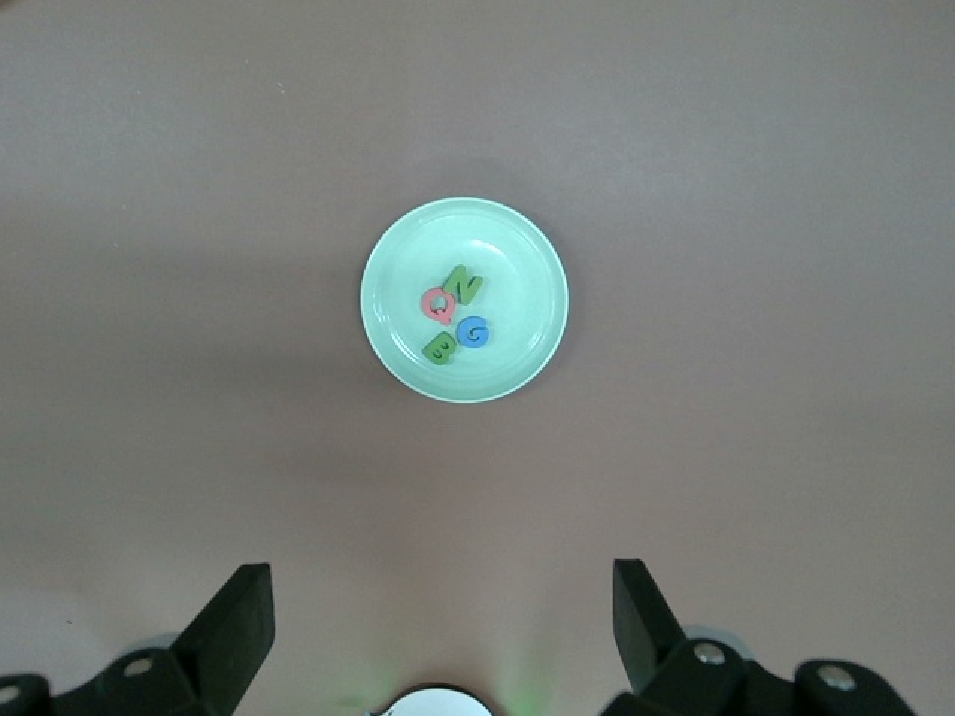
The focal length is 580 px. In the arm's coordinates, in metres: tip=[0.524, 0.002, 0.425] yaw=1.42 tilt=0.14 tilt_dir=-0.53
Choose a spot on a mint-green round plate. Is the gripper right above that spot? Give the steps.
Mint-green round plate: at (479, 234)
Spot straight below the gripper: (487, 316)
Gap right in the picture ~ -0.007 m
Gap up in the picture ~ 0.080 m
Picture right, in the arm's axes = (cos(yaw), sin(yaw)) = (cos(1.42), sin(1.42)) = (0.150, 0.989)
Picture up, in the arm's axes = (-sin(yaw), cos(yaw)) = (-0.989, 0.150)
Move = gap right * picture right + gap up * picture up = -0.007 * (0.150, 0.989) + 0.080 * (-0.989, 0.150) = (-0.080, 0.005) m
Goal = tip + move = (0.524, 0.002) + (-0.080, 0.005) = (0.444, 0.007) m
Length of the move = sqrt((-0.080)**2 + 0.005**2) = 0.080 m
Lined up (within 0.02 m)? 0.080 >= 0.02, so no
